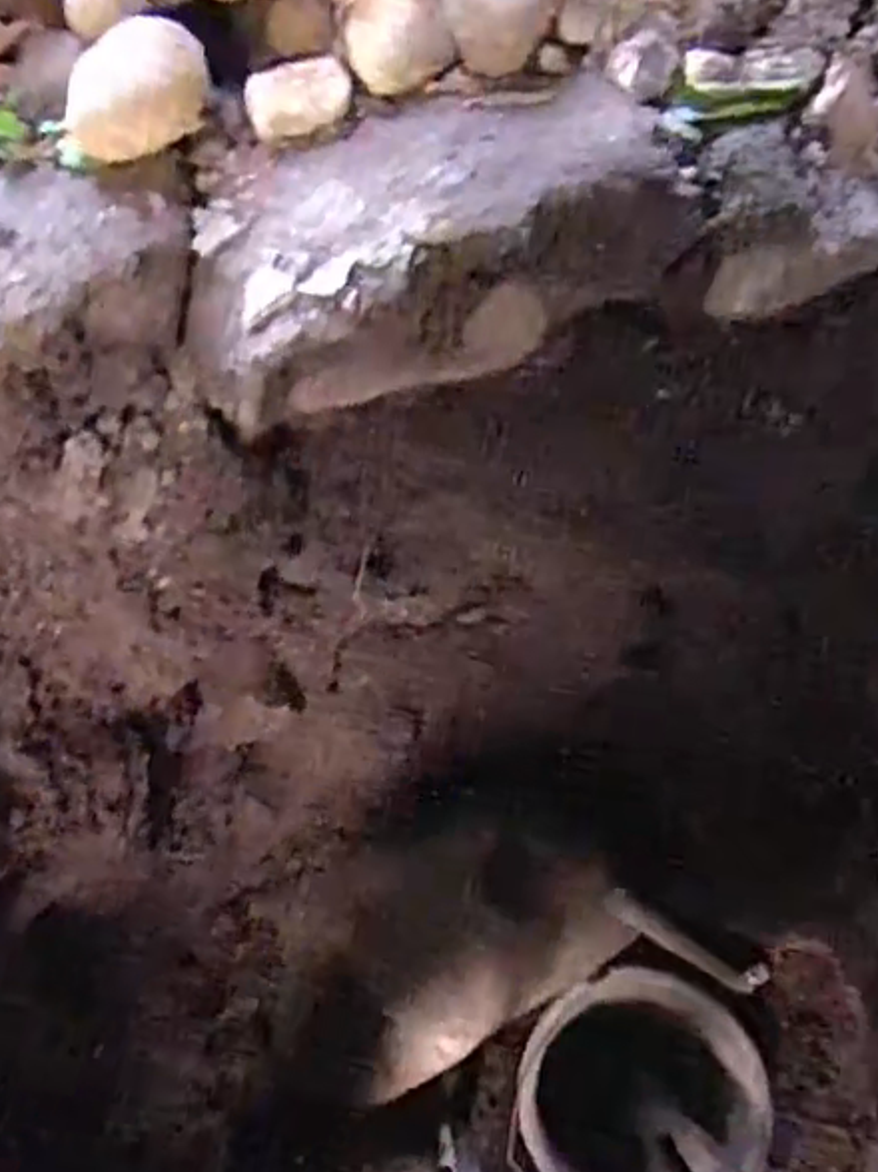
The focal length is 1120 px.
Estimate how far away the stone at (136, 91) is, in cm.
56.1
